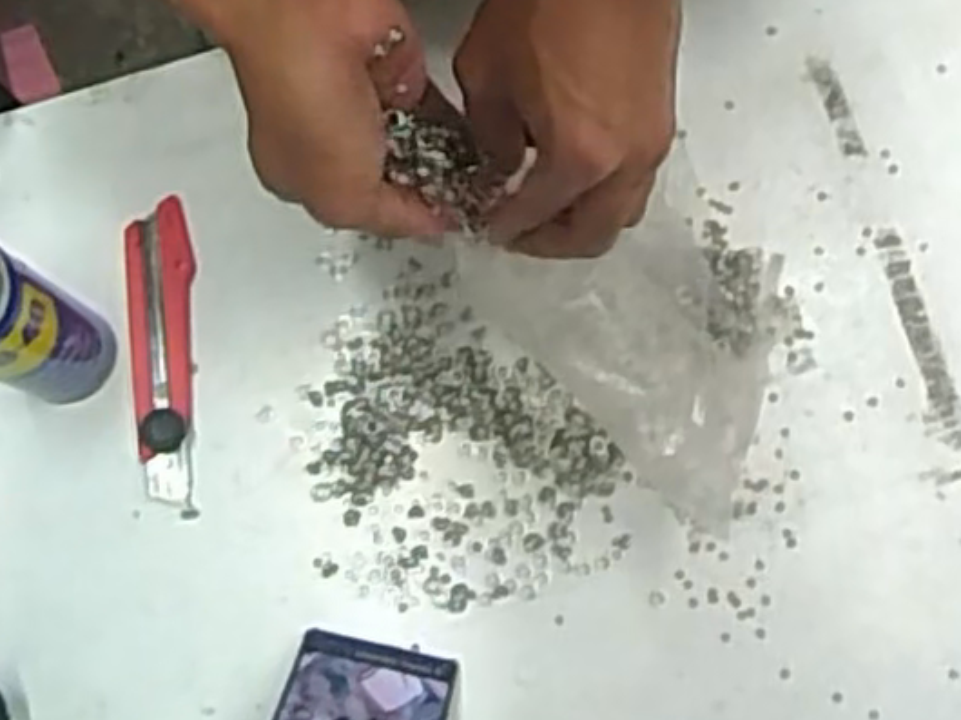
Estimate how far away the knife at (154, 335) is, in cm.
61.5
